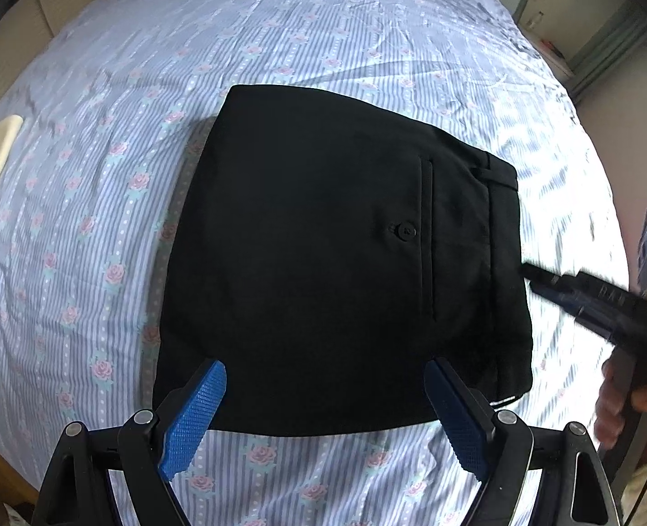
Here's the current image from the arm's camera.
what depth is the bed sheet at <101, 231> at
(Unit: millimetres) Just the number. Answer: 199
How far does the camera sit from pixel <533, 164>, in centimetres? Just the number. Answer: 31.0
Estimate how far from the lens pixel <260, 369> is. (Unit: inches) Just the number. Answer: 6.9
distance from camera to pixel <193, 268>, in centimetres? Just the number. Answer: 18.6
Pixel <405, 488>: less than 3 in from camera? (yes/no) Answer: No
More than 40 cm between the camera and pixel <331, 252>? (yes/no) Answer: No
